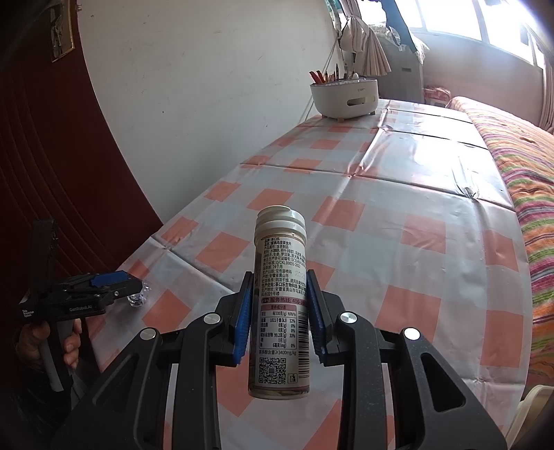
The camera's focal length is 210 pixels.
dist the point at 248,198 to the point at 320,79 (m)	0.478
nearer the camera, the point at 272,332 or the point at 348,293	point at 272,332
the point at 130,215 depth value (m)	0.329
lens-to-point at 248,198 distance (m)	0.347
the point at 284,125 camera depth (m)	0.854
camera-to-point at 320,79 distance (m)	0.529
